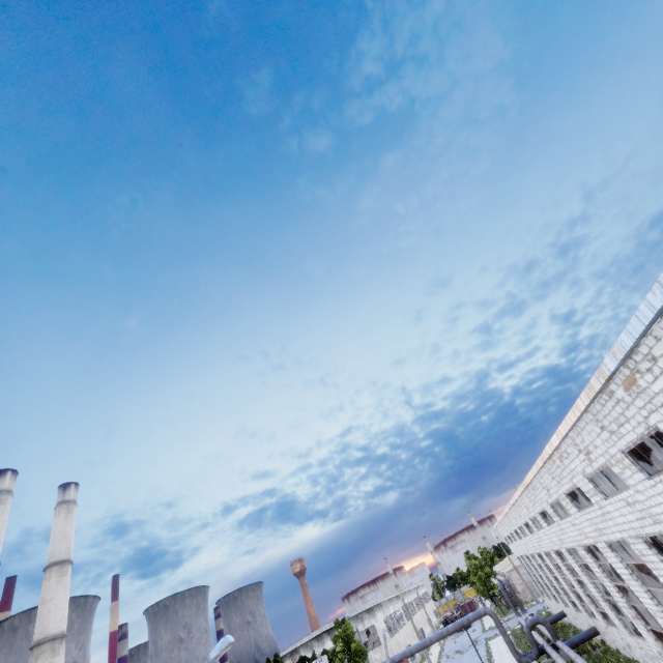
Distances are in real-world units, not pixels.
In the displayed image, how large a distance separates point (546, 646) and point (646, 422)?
3293cm

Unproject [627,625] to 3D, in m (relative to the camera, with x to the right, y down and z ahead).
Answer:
(18.89, 18.76, 21.17)

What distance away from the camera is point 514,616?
54.5 metres

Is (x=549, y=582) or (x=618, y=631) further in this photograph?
(x=549, y=582)

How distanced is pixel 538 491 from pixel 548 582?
924 inches

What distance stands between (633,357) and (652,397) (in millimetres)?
1264

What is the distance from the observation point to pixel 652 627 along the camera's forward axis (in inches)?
693

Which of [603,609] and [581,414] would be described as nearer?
[581,414]

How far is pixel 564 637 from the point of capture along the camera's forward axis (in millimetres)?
32875

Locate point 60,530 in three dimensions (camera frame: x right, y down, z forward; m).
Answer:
(-29.14, 21.45, 35.66)

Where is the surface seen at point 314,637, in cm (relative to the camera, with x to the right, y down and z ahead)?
(-269, 4813, 5212)

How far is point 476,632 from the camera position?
58688 millimetres

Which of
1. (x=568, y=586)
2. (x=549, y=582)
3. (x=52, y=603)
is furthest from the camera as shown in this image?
(x=549, y=582)

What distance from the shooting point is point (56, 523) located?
1421 inches

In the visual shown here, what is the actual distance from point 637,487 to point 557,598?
120 feet

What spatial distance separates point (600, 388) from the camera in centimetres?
1059

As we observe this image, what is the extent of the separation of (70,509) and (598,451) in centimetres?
4936

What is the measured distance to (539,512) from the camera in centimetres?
2564

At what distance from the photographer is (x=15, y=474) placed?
34.2m

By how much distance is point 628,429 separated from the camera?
1072cm

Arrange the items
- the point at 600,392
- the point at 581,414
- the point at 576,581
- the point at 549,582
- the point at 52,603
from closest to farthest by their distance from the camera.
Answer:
the point at 600,392
the point at 581,414
the point at 576,581
the point at 52,603
the point at 549,582

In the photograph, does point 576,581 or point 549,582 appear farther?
point 549,582

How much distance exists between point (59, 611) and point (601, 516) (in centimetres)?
4526
